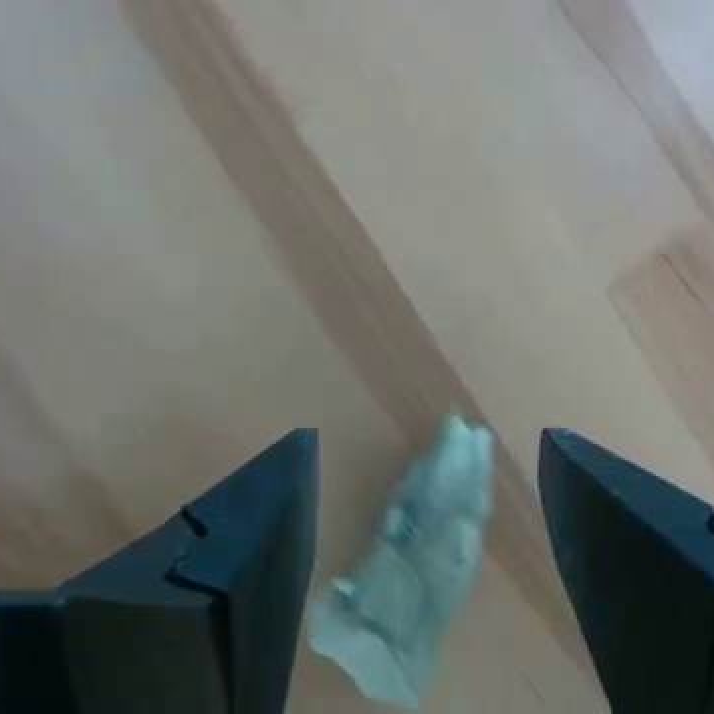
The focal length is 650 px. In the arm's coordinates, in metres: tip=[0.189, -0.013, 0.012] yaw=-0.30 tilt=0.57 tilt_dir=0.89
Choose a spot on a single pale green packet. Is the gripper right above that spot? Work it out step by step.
Single pale green packet: at (411, 562)
Spot straight below the gripper: (401, 464)
Error right in the picture ≈ 0.001 m
Error up in the picture ≈ -0.019 m
Picture right, in the arm's axes = (cos(yaw), sin(yaw)) = (cos(-0.30), sin(-0.30)) = (0.955, -0.296)
Picture up, in the arm's axes = (-sin(yaw), cos(yaw)) = (0.296, 0.955)
Move = error right × picture right + error up × picture up = 0.001 × (0.955, -0.296) + (-0.019) × (0.296, 0.955) = (-0.005, -0.018) m
Goal = tip + move = (0.189, -0.013) + (-0.005, -0.018) = (0.184, -0.031) m
Length of the move = √((-0.005)² + (-0.018)²) = 0.019 m
Lined up (within 0.02 m)? 0.019 < 0.02, so yes
